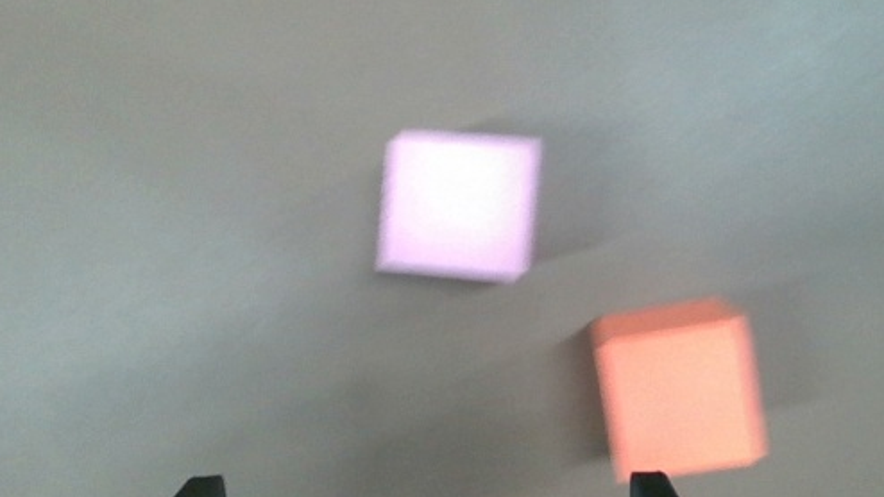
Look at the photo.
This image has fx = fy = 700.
Q1. If the image were mirrored left-to-right, which side would the orange block at (677,363) be on relative to the purple block at (459,193), right or left?
A1. left

Q2. Should I tell a person facing the camera to turn to their left from the orange block at (677,363) to find the purple block at (459,193)?
A2. no

